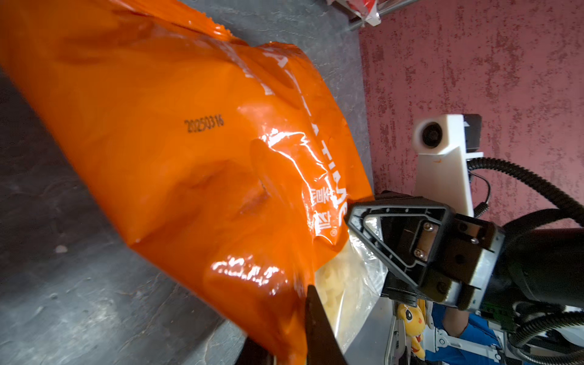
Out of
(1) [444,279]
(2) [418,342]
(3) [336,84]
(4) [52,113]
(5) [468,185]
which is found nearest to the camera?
(4) [52,113]

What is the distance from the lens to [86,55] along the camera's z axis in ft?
0.24

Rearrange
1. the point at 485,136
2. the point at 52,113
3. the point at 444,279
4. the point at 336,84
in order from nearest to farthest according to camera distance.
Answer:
1. the point at 52,113
2. the point at 444,279
3. the point at 336,84
4. the point at 485,136

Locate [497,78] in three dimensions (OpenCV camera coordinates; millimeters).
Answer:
(472, -218, 466)

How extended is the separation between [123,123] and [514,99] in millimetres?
698

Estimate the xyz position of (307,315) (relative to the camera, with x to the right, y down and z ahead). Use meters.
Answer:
(0.006, 0.044, 0.072)

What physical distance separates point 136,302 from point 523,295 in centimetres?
31.6

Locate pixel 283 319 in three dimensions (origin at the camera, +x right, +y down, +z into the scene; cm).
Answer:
(-0.2, 4.6, 7.3)

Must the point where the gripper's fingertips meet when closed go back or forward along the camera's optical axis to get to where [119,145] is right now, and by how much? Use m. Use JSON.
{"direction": "back", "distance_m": 0.028}

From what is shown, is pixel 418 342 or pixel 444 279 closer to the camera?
pixel 444 279

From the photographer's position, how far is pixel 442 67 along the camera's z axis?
20.37 inches

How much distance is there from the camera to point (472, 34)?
0.47 meters

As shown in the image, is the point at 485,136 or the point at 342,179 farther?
the point at 485,136

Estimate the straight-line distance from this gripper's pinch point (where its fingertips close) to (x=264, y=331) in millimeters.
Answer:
28

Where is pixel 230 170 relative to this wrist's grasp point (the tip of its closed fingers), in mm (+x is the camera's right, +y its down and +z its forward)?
(-24, -55, -8)

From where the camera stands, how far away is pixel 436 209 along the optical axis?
0.539ft

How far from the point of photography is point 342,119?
0.17m

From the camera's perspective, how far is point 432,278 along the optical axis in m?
0.16

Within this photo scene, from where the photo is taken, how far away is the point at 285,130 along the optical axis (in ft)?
0.39

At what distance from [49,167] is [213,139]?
4.40 inches

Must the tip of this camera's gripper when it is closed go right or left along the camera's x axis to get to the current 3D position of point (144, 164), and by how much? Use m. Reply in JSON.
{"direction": "left", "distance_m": 0.047}

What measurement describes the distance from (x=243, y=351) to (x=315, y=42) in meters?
0.42

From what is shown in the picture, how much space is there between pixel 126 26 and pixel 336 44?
44.4cm

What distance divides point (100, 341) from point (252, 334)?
13.8 cm

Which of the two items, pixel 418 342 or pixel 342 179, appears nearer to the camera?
pixel 342 179

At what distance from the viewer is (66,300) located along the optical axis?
121 millimetres

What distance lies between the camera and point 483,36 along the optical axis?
1.524 ft
